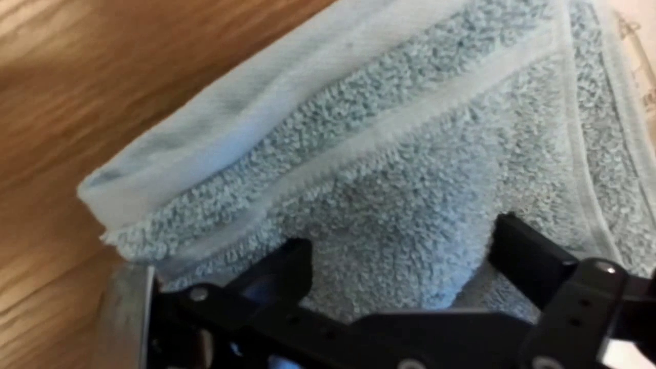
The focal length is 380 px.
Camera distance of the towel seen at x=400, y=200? ~138 millimetres
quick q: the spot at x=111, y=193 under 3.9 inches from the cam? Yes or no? no
